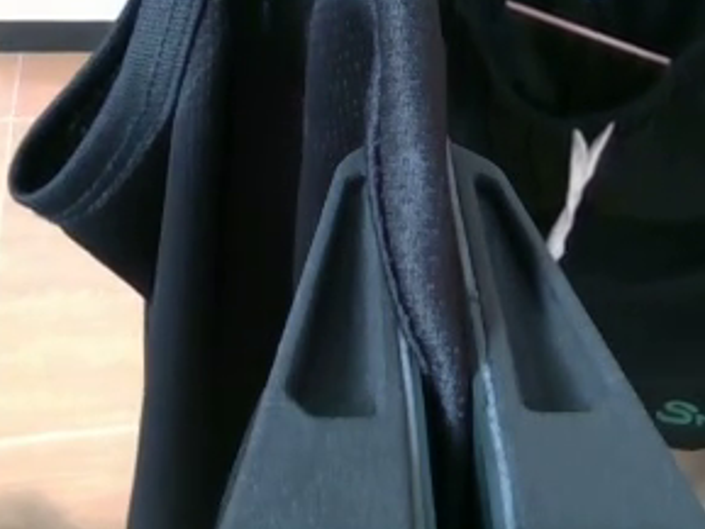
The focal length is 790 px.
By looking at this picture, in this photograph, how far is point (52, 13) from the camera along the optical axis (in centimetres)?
181.8

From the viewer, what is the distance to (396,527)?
76mm

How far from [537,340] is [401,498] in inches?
1.18

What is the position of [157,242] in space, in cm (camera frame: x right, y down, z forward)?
(-4.1, -0.5, 16.6)

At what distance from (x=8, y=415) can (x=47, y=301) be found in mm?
225

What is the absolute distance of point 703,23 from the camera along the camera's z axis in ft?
1.618

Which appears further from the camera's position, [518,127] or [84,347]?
[84,347]

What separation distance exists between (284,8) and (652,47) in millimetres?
432

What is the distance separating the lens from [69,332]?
4.486 feet

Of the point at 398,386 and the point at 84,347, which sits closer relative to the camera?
the point at 398,386

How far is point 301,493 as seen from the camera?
7.9cm

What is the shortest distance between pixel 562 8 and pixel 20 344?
1.130 m

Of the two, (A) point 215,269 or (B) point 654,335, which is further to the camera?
(B) point 654,335

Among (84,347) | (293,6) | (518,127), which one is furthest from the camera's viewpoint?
(84,347)

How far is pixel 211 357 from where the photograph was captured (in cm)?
15.8

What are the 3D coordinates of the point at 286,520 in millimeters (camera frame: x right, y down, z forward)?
(-6, 24, 76)

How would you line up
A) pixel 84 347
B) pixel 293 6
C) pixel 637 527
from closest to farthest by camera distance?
pixel 637 527 → pixel 293 6 → pixel 84 347

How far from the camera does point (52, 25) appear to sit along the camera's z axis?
181.2 cm

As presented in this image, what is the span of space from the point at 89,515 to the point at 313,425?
121.2 centimetres

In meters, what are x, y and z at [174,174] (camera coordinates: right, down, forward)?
(-0.032, -0.017, 0.143)

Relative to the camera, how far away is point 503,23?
492 mm

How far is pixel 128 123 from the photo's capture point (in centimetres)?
14.7
